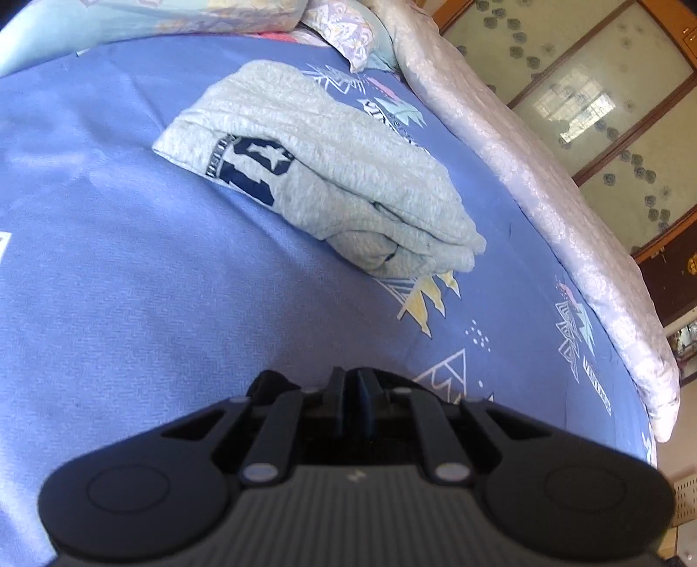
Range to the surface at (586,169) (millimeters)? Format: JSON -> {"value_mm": 1513}
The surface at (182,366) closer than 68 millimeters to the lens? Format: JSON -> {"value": false}
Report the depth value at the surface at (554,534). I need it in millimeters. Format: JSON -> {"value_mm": 36}
